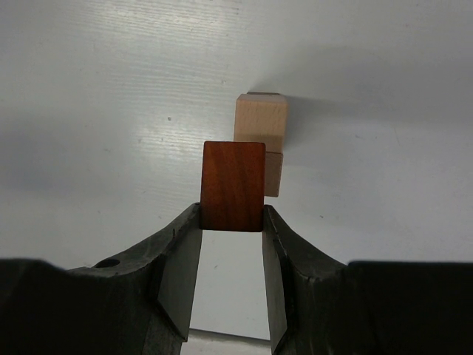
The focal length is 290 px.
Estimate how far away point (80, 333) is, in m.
0.046
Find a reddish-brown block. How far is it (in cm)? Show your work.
Location: (232, 190)
Endpoints: (231, 230), (234, 142)
Span in the image = √((234 − 231)² + (230 − 142)²) = 88 px
Actual span ≈ 4.2 cm
Distance = focal length × actual span / span in the image = 290 × 4.2 / 88 = 13.8 cm
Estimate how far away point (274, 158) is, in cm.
17.7
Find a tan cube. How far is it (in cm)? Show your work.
Location: (260, 112)
Endpoints: (235, 118), (285, 124)
Span in the image = √((285 − 235)² + (124 − 118)²) = 50 px
Actual span ≈ 3.0 cm
Distance = focal length × actual span / span in the image = 290 × 3.0 / 50 = 17.4 cm
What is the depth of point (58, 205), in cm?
32.9
